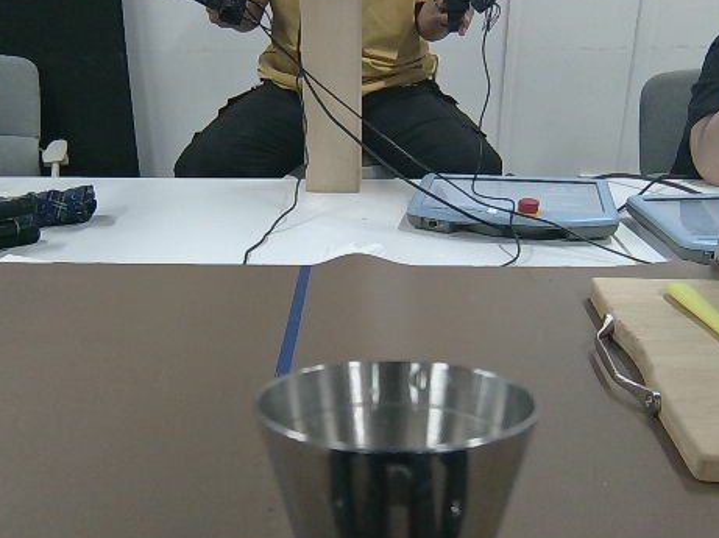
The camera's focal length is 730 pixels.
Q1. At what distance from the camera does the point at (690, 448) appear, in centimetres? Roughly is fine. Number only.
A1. 39

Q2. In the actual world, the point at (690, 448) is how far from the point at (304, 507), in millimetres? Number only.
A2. 277

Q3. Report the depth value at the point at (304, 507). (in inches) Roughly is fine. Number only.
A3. 7

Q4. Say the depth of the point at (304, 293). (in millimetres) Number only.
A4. 607

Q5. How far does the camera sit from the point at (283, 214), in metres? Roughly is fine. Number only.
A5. 1.14

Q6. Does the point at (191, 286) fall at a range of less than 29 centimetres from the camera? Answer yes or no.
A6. No

